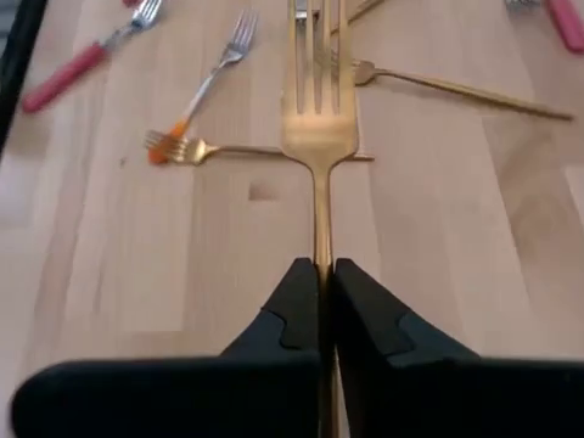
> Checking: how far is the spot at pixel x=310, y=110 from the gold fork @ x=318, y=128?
0.6 centimeters.
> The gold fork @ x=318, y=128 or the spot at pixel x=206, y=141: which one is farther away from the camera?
The spot at pixel x=206, y=141.
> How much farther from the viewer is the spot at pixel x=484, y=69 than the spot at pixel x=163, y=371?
29.9 centimeters.
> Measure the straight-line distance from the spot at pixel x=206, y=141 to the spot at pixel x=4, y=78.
23.1 centimeters.
